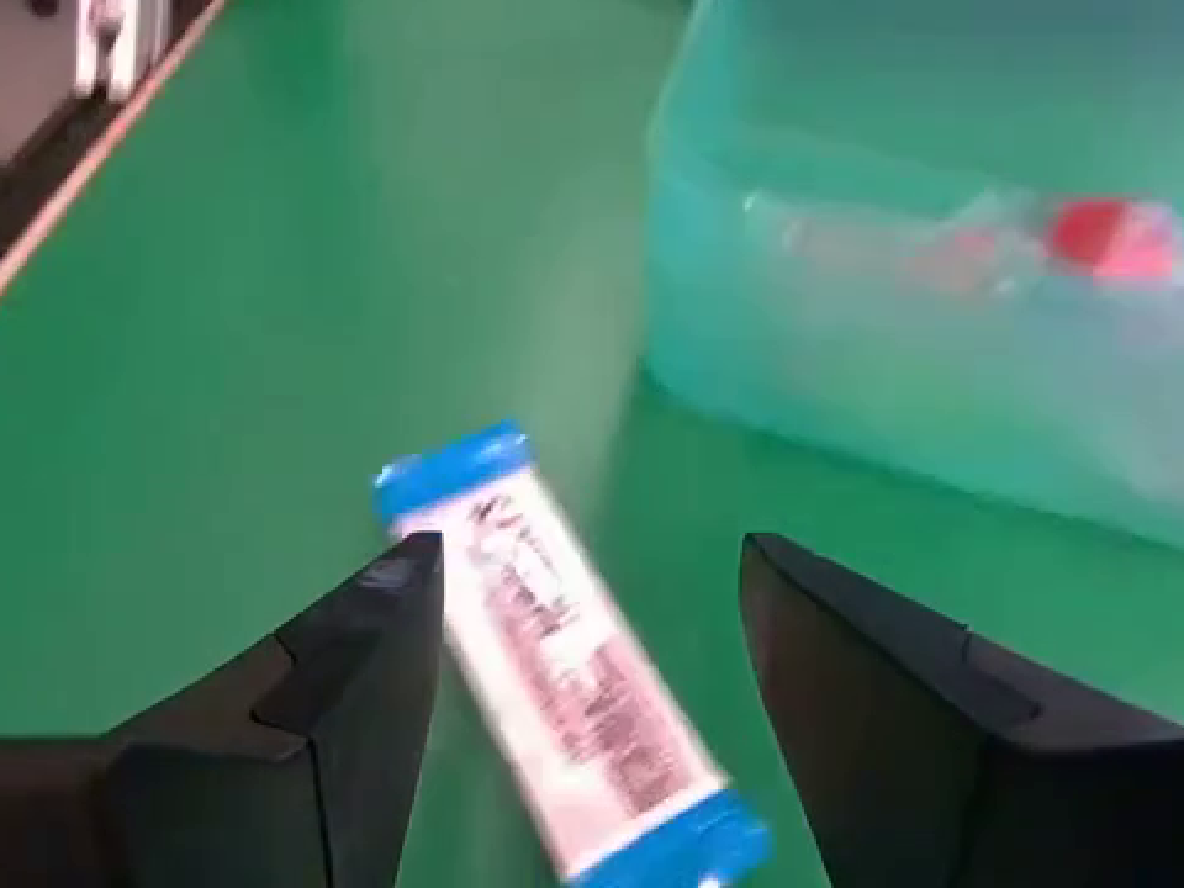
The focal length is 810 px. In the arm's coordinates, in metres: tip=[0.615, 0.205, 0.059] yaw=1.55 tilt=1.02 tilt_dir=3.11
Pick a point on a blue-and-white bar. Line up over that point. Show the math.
Blue-and-white bar: pixel (553, 647)
Spot straight below the gripper: (595, 681)
Gap right in the picture ≈ -0.007 m
Gap up in the picture ≈ 0.006 m
Picture right, in the arm's axes = (cos(yaw), sin(yaw)) = (cos(1.55), sin(1.55)) = (0.021, 1.000)
Picture up, in the arm's axes = (-sin(yaw), cos(yaw)) = (-1.000, 0.021)
Move = gap right × picture right + gap up × picture up = -0.007 × (0.021, 1.000) + 0.006 × (-1.000, 0.021) = (-0.006, -0.007) m
Target = tip + move = (0.615, 0.205) + (-0.006, -0.007) = (0.609, 0.198) m
Length of the move = √((-0.006)² + (-0.007)²) = 0.009 m
Lined up to begin with (within 0.02 m)? 0.009 < 0.02, so yes
